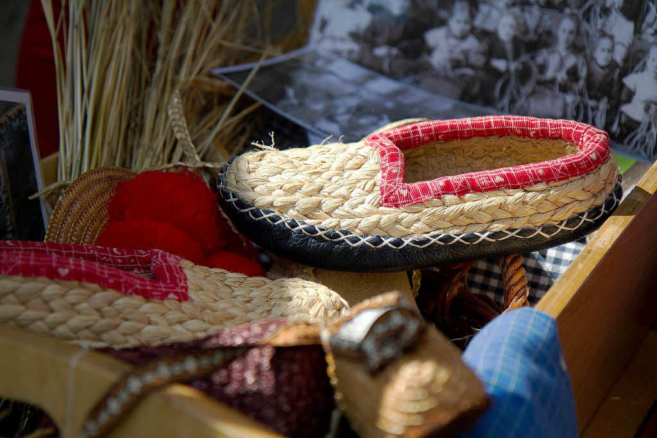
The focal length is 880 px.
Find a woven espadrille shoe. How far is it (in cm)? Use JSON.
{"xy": [425, 194], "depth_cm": 52.5}
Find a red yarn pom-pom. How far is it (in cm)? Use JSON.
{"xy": [171, 204], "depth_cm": 56.6}
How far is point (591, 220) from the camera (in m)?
0.539
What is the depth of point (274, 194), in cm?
54.6
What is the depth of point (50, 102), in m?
0.761
